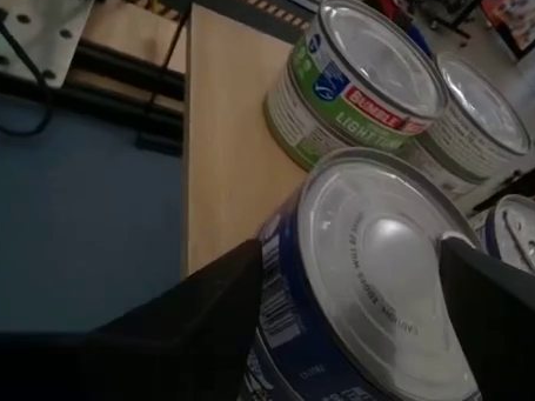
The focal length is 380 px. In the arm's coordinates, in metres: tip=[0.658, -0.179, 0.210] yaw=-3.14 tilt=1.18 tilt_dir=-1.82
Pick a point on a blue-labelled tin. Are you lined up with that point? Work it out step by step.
Blue-labelled tin: at (370, 248)
Going straight down, the gripper lands at: (352, 256)
Offset right in the picture ≈ 0.004 m
Offset up in the picture ≈ 0.002 m
Picture right, in the arm's axes = (cos(yaw), sin(yaw)) = (cos(-3.14), sin(-3.14)) = (-1.000, -0.002)
Picture up, in the arm's axes = (-sin(yaw), cos(yaw)) = (0.002, -1.000)
Move = offset right * picture right + offset up * picture up = 0.004 * (-1.000, -0.002) + 0.002 * (0.002, -1.000) = (-0.004, -0.002) m
New position = tip + move = (0.658, -0.179) + (-0.004, -0.002) = (0.654, -0.181) m
Length of the move = sqrt((-0.004)^2 + (-0.002)^2) = 0.004 m
Lined up (within 0.02 m)? 0.004 < 0.02, so yes
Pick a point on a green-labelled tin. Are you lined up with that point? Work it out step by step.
Green-labelled tin: at (347, 84)
Going straight down, the gripper lands at: (352, 256)
Offset right in the picture ≈ 0.004 m
Offset up in the picture ≈ 0.093 m
Picture right, in the arm's axes = (cos(yaw), sin(yaw)) = (cos(-3.14), sin(-3.14)) = (-1.000, -0.002)
Picture up, in the arm's axes = (-sin(yaw), cos(yaw)) = (0.002, -1.000)
Move = offset right * picture right + offset up * picture up = 0.004 * (-1.000, -0.002) + 0.093 * (0.002, -1.000) = (-0.004, -0.093) m
New position = tip + move = (0.658, -0.179) + (-0.004, -0.093) = (0.654, -0.272) m
Length of the move = sqrt((-0.004)^2 + (-0.093)^2) = 0.093 m
Lined up (within 0.02 m)? 0.093 >= 0.02, so no
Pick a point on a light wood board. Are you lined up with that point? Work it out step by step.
Light wood board: at (218, 131)
Going straight down, the gripper lands at: (352, 256)
Offset right in the picture ≈ -0.036 m
Offset up in the picture ≈ 0.093 m
Picture right, in the arm's axes = (cos(yaw), sin(yaw)) = (cos(-3.14), sin(-3.14)) = (-1.000, -0.002)
Picture up, in the arm's axes = (-sin(yaw), cos(yaw)) = (0.002, -1.000)
Move = offset right * picture right + offset up * picture up = -0.036 * (-1.000, -0.002) + 0.093 * (0.002, -1.000) = (0.036, -0.093) m
New position = tip + move = (0.658, -0.179) + (0.036, -0.093) = (0.694, -0.272) m
Length of the move = sqrt(0.036^2 + (-0.093)^2) = 0.100 m
Lined up (within 0.02 m)? 0.100 >= 0.02, so no
